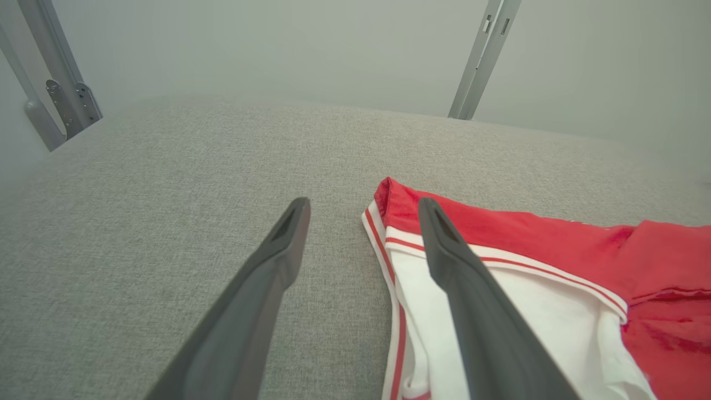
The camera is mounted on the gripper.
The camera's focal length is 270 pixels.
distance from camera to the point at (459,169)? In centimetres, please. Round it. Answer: 30cm
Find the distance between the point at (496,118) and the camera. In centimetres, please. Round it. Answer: 79cm
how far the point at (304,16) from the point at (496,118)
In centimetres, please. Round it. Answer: 59cm
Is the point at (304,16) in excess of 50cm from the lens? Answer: yes
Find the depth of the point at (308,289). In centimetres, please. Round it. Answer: 18cm
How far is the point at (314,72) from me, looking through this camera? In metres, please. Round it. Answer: 0.67m
